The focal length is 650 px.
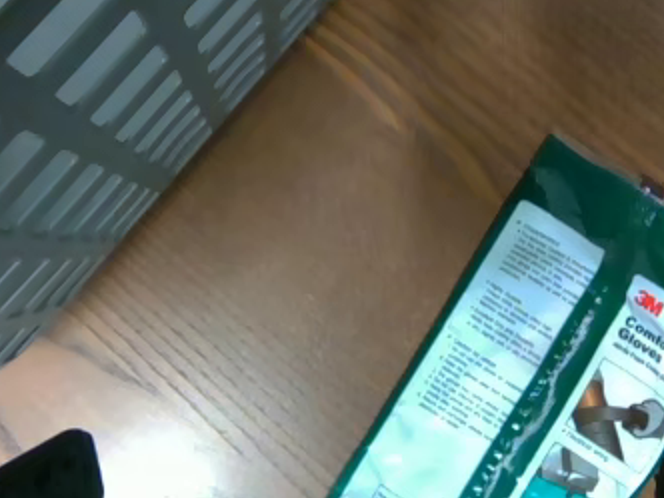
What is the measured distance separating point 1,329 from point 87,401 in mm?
98

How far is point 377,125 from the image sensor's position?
0.34m

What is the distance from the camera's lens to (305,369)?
0.33 metres

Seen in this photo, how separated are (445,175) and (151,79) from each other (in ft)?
0.62

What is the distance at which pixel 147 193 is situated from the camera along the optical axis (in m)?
0.27

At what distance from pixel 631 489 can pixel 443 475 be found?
9.5cm

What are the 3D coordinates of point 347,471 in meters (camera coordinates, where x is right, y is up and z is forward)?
(0.008, -0.110, 0.324)

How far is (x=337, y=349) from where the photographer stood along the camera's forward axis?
334 mm

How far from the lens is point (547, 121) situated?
34.3 centimetres

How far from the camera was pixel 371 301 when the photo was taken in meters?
0.34

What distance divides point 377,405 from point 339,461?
34mm

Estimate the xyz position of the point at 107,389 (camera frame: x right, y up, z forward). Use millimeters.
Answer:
(-113, -70, 335)

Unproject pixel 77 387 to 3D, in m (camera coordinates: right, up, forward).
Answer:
(-0.128, -0.069, 0.335)

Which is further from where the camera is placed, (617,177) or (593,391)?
(617,177)

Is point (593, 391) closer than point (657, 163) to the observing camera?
Yes

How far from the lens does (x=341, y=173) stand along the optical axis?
342 millimetres

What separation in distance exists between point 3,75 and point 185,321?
22.3 cm

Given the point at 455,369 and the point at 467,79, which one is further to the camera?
the point at 467,79

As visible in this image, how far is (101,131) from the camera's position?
184mm

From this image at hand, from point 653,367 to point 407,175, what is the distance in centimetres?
15.9

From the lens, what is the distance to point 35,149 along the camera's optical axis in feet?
0.52
